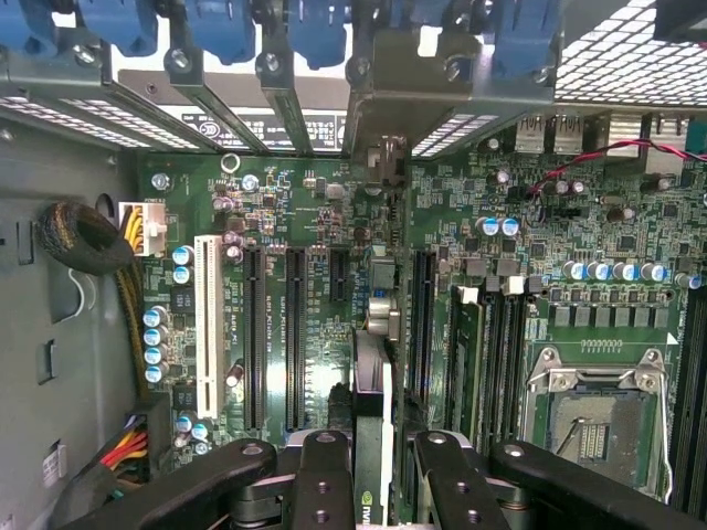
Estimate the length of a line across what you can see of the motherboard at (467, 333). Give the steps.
Actual size ≈ 26.9 cm
Endpoints: (146, 340), (683, 329)
Size in the image = √((683 - 146)² + (340 - 329)²) = 537 px
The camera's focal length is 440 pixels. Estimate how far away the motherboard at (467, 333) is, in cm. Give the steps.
Distance from the camera = focal length · actual size / size in the image = 440 · 26.9 / 537 = 22.0 cm
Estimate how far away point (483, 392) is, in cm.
22.1
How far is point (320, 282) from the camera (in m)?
0.212
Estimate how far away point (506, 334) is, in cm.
21.6
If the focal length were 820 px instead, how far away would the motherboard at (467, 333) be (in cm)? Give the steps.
Distance from the camera = focal length · actual size / size in the image = 820 · 26.9 / 537 = 41.1 cm
